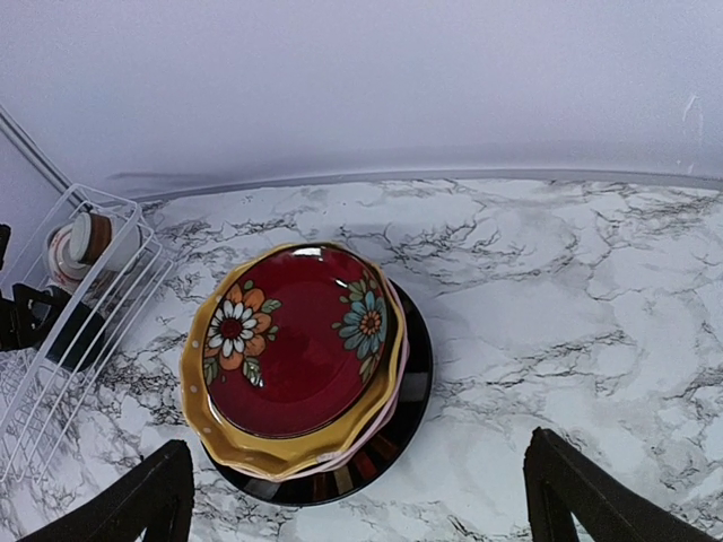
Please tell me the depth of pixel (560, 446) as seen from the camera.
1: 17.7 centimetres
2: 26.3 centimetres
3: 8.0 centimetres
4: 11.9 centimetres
3
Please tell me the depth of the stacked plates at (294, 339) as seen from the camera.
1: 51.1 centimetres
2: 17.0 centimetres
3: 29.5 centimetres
3
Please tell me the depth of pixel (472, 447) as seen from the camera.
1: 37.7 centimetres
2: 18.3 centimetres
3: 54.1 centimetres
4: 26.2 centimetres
4
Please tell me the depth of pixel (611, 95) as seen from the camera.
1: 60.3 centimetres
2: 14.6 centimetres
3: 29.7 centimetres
3
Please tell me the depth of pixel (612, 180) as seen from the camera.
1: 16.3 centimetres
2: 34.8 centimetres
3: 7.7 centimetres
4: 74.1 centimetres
2
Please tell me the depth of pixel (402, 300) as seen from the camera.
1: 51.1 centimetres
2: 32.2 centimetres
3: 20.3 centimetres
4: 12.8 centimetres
2
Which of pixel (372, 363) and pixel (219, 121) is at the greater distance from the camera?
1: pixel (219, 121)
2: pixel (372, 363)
1
